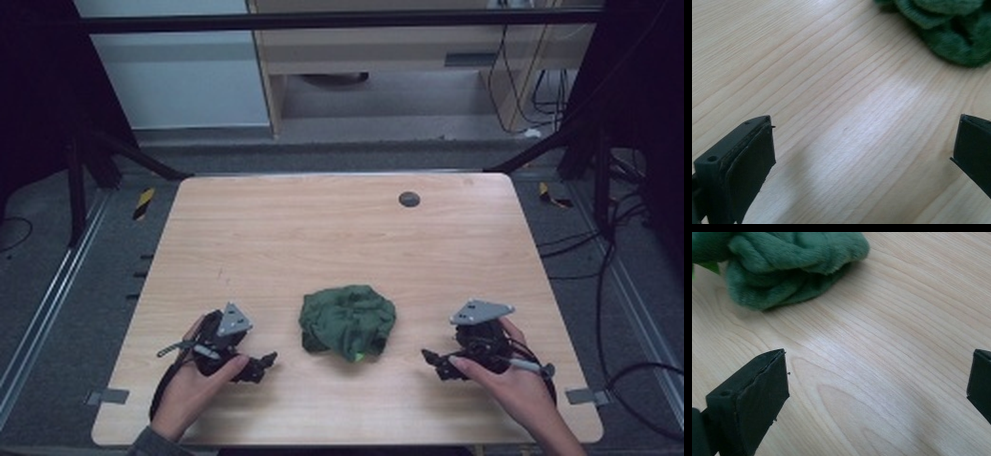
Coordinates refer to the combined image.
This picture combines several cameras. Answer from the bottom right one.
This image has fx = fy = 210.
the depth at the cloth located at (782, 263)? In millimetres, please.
126 mm
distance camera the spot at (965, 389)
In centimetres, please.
13 cm
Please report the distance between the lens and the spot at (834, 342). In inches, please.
6 in
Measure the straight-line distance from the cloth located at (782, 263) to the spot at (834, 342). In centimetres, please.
6 cm
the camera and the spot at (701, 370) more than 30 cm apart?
No
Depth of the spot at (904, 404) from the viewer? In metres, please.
0.13 m
